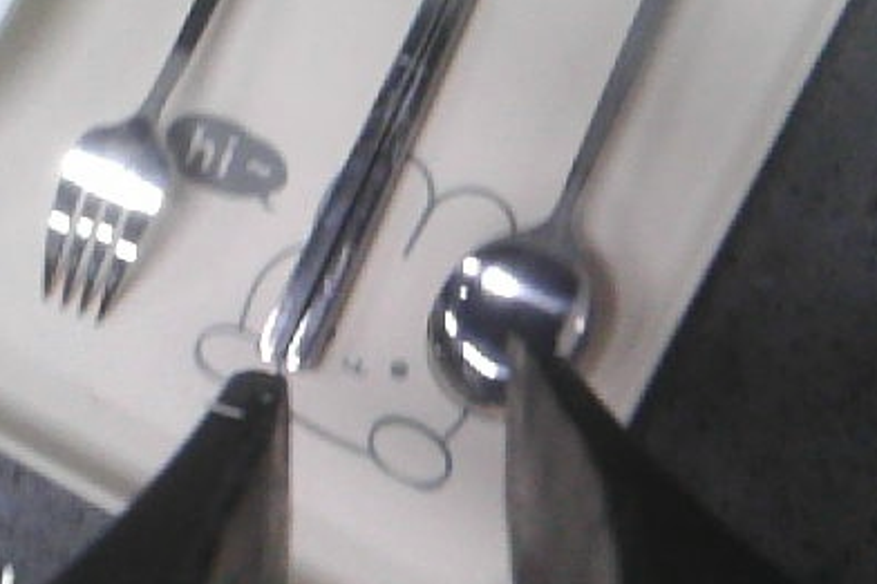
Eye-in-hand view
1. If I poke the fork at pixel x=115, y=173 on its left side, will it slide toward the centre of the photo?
Yes
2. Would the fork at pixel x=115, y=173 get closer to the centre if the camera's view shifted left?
Yes
